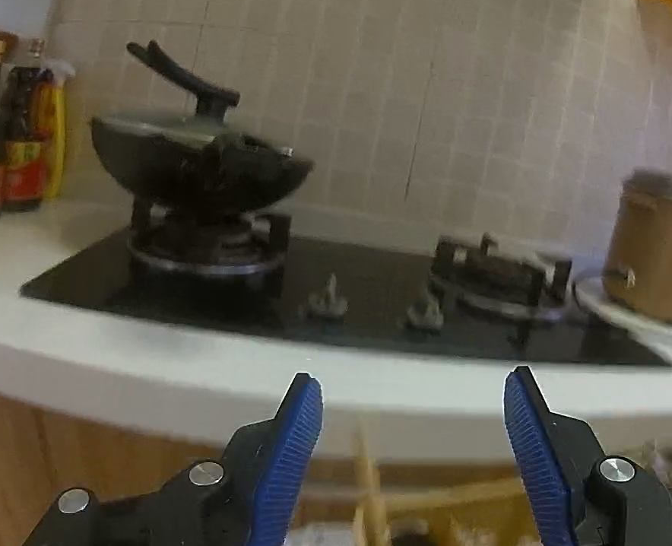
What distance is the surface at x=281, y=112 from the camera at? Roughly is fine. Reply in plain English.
The distance between the lens and the surface at x=281, y=112 is 83 cm.
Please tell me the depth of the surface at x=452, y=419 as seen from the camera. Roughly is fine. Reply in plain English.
The distance between the lens and the surface at x=452, y=419 is 33 cm.
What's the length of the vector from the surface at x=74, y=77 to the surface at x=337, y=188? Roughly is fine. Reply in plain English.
The actual distance between the surface at x=74, y=77 and the surface at x=337, y=188 is close to 59 cm.
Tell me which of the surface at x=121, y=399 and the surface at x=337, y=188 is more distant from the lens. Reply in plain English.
Between the surface at x=121, y=399 and the surface at x=337, y=188, the object deeper in the scene is the surface at x=337, y=188.
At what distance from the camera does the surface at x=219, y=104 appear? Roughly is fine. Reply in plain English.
The estimated depth of the surface at x=219, y=104 from the camera is 56 cm.
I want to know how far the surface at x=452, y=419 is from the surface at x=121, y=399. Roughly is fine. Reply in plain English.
Measured in 3D, the distance from the surface at x=452, y=419 to the surface at x=121, y=399 is 25 cm.
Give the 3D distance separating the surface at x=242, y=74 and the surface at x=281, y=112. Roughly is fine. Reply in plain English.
As the crow flies, the surface at x=242, y=74 to the surface at x=281, y=112 is 11 cm.
